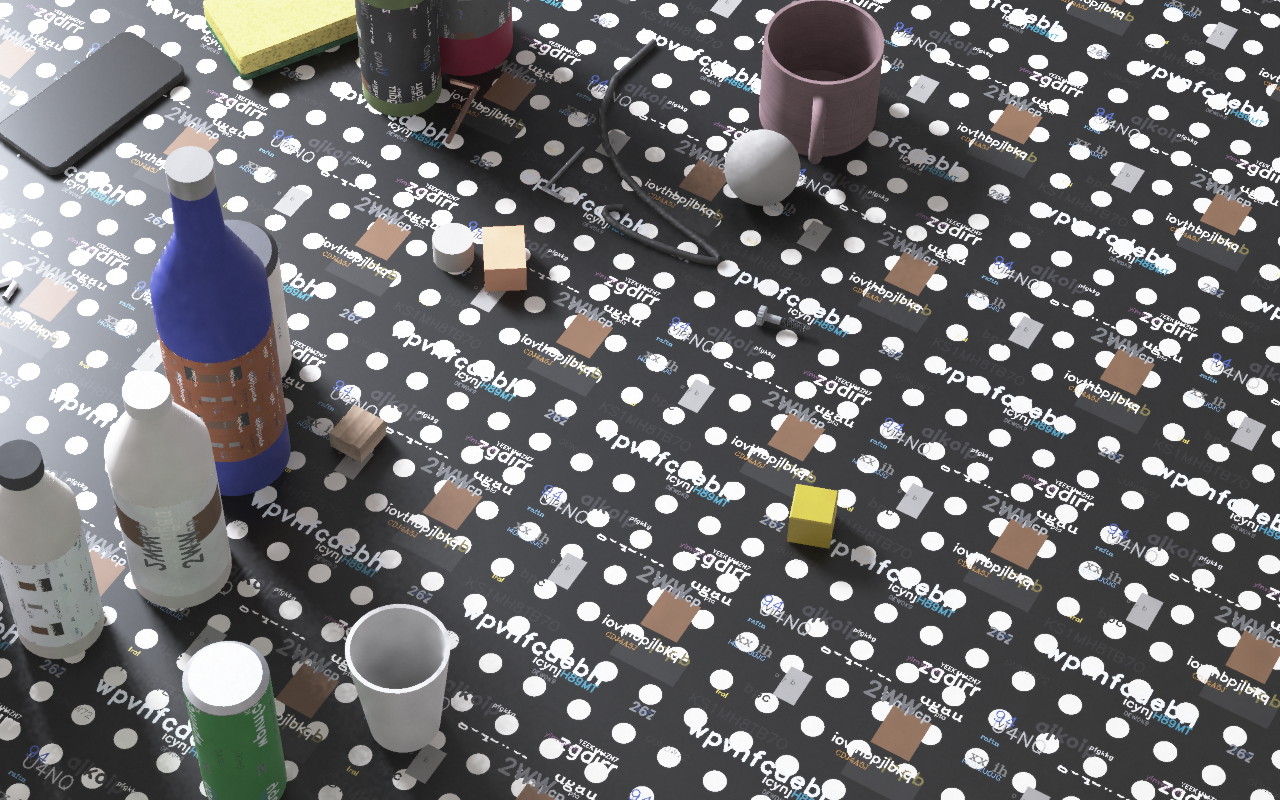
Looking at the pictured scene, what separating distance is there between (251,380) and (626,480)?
27.7 centimetres

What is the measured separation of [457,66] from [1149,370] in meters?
0.581

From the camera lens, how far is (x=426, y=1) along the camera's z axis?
6.972ft

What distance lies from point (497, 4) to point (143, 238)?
1.056 feet

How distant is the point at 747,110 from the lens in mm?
2216

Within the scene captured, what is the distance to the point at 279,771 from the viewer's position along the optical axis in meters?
1.824

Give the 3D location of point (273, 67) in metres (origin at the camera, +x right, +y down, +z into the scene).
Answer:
(-0.284, -0.258, 2.230)

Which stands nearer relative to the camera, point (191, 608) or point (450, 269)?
point (191, 608)

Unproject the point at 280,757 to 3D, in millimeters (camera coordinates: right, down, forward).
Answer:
(-227, 226, 1818)

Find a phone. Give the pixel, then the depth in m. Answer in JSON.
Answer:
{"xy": [90, 103], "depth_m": 2.199}

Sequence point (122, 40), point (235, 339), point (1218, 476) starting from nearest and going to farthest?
1. point (235, 339)
2. point (1218, 476)
3. point (122, 40)

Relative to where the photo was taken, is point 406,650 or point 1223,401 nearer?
point 406,650

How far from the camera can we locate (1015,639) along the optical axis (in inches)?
75.97

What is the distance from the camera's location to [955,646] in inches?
75.82

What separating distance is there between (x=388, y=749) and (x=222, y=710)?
0.167 metres

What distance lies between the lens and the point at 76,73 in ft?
7.276

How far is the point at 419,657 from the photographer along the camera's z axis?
186.3cm

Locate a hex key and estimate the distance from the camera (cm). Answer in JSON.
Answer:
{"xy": [559, 174], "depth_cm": 217.0}

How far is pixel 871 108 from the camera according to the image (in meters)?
2.177
